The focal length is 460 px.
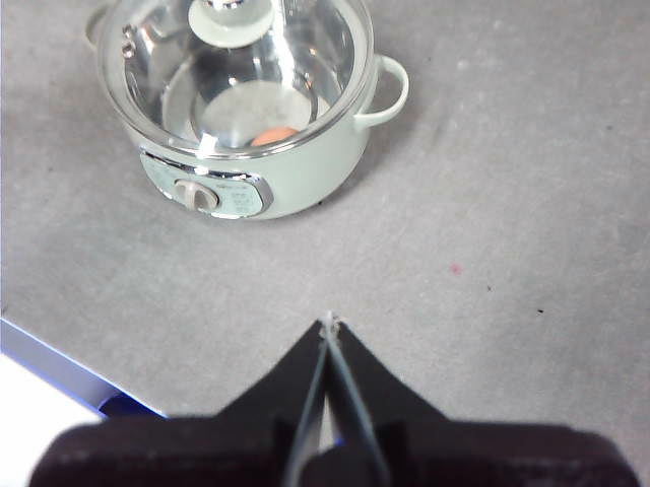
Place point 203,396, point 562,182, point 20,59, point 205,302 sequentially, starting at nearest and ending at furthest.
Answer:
1. point 203,396
2. point 205,302
3. point 562,182
4. point 20,59

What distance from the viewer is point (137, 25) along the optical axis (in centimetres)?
42.1

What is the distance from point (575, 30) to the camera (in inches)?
22.86

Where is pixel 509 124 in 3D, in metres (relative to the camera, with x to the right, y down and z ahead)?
(0.203, -0.136, 0.531)

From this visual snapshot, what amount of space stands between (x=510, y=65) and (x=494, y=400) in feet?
1.288

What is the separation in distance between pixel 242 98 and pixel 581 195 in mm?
384

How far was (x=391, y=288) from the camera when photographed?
0.461 metres

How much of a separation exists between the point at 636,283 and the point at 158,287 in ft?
1.574

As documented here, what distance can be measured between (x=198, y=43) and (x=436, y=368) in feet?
1.319

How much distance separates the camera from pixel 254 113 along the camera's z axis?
500 mm

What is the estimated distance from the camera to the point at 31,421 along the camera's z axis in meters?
0.417

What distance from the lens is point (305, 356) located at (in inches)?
4.08

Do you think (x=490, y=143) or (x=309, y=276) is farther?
(x=490, y=143)

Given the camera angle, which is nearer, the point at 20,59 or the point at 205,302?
the point at 205,302

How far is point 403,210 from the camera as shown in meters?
0.492

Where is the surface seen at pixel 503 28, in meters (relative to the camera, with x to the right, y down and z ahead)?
(0.215, -0.270, 0.582)

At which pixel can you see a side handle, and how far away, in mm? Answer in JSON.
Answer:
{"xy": [387, 91], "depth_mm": 546}

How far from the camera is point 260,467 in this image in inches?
2.08
